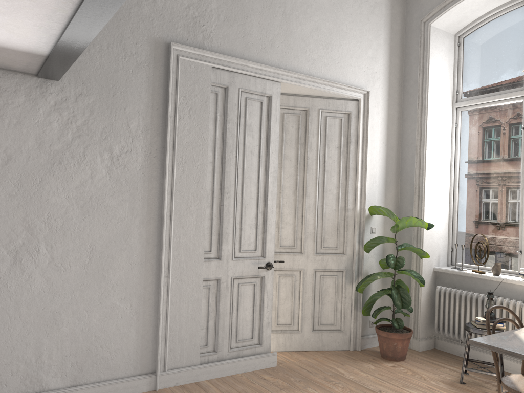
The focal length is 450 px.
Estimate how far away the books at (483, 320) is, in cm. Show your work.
Edges: (471, 321), (504, 324)
Actual size ~ 31.0 cm
Apparent size = sqrt((504 - 471)**2 + (324 - 321)**2) = 33 px
Distance = focal length * actual size / apparent size = 450 * 31.0 / 33 = 422.7 cm
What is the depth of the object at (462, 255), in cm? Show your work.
Edges: (461, 244), (462, 271)
Actual size ~ 29.3 cm
Apparent size = sqrt((462 - 461)**2 + (271 - 244)**2) = 27 px
Distance = focal length * actual size / apparent size = 450 * 29.3 / 27 = 488.3 cm
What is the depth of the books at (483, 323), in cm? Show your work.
Edges: (472, 321), (504, 323)
Actual size ~ 30.9 cm
Apparent size = sqrt((504 - 472)**2 + (323 - 321)**2) = 32 px
Distance = focal length * actual size / apparent size = 450 * 30.9 / 32 = 434.5 cm
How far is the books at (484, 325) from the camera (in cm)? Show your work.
Edges: (471, 323), (505, 327)
Actual size ~ 32.7 cm
Apparent size = sqrt((505 - 471)**2 + (327 - 323)**2) = 34 px
Distance = focal length * actual size / apparent size = 450 * 32.7 / 34 = 432.8 cm
